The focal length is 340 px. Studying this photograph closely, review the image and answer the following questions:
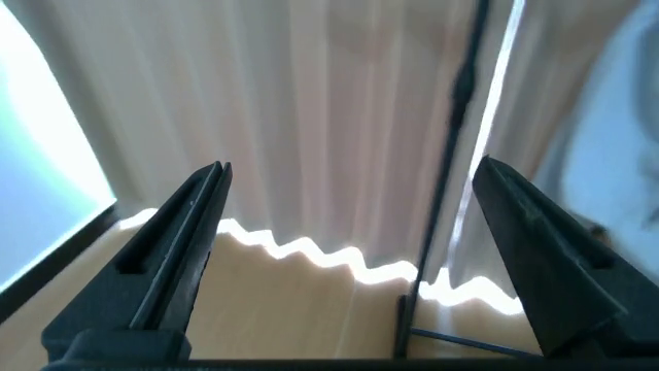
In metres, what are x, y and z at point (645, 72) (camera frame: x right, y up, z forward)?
(0.513, 0.184, 0.534)

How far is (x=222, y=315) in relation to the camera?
3.546 feet

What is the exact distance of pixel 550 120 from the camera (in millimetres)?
745

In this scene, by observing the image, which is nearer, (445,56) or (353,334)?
(445,56)

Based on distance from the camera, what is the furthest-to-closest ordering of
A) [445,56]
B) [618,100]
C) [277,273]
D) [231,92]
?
[277,273] > [231,92] > [445,56] > [618,100]

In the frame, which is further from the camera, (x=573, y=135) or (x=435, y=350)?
(x=435, y=350)

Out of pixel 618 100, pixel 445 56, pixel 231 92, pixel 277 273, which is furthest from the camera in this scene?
pixel 277 273

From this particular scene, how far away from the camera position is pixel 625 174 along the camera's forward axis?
561 millimetres

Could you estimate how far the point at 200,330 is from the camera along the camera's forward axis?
1047 millimetres

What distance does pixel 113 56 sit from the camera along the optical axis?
3.193 ft

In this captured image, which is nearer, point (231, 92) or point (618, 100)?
point (618, 100)

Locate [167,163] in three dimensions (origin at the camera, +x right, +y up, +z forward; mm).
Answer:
(-579, 84, 1210)

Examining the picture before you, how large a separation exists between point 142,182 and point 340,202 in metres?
0.83

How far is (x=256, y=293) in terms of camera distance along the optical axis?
1.14 m

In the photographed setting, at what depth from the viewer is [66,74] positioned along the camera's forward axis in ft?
3.50

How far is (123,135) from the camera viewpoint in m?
1.19

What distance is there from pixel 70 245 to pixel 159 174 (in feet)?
1.49

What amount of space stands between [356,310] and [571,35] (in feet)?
2.96

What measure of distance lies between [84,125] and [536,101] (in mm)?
1390

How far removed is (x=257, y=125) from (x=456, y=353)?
88.7 cm

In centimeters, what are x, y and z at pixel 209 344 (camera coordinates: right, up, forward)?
(-35.7, -48.1, 101.2)

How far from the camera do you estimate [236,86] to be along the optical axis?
0.91 meters

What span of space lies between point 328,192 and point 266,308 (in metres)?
0.44
